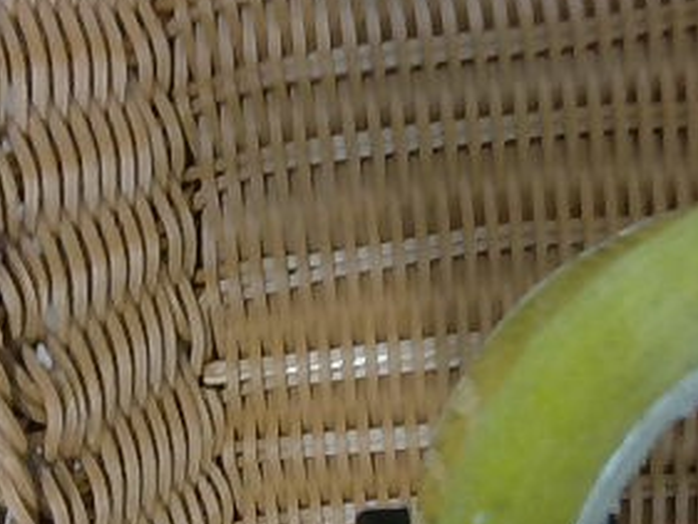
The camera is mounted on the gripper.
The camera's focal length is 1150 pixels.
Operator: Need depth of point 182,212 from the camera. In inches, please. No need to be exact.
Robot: It's roughly 10 inches from the lens.
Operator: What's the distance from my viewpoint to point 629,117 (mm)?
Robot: 245 millimeters from the camera.
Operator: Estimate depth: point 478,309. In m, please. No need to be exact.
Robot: Estimated at 0.25 meters.
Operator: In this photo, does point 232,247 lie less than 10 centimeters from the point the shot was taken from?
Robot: No.
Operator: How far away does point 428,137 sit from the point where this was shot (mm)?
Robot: Its depth is about 248 millimeters.
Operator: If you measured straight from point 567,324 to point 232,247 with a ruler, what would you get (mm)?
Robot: I'd say 136 millimeters.
